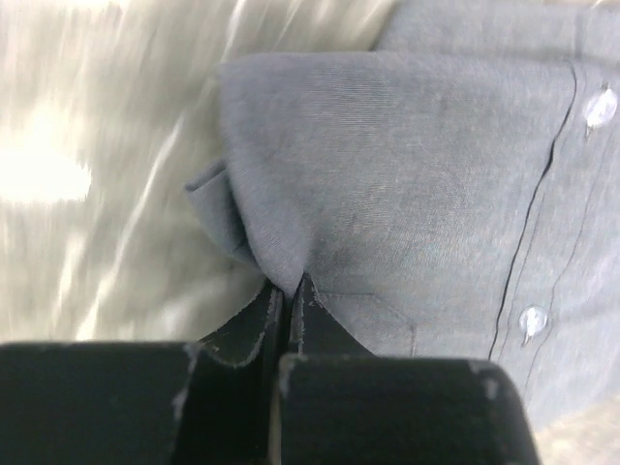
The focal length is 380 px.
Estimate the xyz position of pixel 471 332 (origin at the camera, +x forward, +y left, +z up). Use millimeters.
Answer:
(193, -83, -50)

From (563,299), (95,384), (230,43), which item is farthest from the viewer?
(563,299)

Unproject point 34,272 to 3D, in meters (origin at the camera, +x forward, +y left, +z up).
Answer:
(0.122, 0.089, -0.012)

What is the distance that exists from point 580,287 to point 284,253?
176mm

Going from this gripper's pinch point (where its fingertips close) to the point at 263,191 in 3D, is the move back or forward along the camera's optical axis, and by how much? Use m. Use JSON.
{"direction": "back", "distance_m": 0.020}

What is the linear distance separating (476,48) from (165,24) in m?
0.11

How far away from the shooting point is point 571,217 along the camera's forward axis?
7.34 inches

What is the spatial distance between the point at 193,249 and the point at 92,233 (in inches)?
1.28

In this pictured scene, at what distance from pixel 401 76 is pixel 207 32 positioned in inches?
2.57

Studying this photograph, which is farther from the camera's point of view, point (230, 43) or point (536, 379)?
point (536, 379)

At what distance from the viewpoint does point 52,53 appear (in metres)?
0.10

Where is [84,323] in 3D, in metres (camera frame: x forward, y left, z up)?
(0.135, 0.080, -0.032)

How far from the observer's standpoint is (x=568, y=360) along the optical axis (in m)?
0.23

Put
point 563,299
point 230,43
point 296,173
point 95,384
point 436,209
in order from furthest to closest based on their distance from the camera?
point 563,299
point 436,209
point 296,173
point 230,43
point 95,384

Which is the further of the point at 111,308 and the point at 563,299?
the point at 563,299

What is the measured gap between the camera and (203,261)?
0.460ft

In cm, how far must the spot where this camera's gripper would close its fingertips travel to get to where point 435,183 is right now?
6.9

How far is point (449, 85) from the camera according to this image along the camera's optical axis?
0.14 meters

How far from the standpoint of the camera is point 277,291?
0.12 metres

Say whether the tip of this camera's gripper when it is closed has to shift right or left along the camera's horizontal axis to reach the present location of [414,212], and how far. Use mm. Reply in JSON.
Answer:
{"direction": "right", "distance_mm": 49}

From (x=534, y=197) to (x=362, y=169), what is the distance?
0.300 feet

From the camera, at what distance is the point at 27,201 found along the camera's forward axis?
0.368 ft

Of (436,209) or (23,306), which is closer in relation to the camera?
(23,306)

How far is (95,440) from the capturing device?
29mm

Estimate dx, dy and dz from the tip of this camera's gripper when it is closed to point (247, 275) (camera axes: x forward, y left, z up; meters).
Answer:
(0.000, 0.018, 0.002)

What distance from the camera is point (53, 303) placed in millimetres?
128

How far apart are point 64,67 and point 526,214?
0.618 ft
